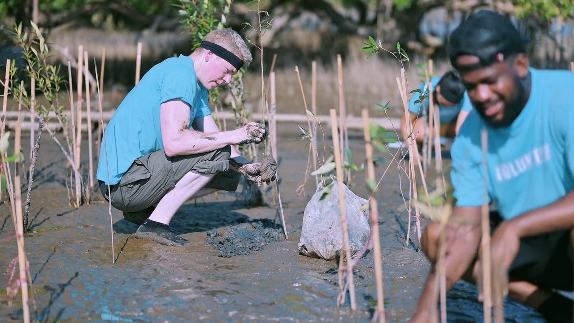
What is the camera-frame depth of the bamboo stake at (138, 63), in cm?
437.5
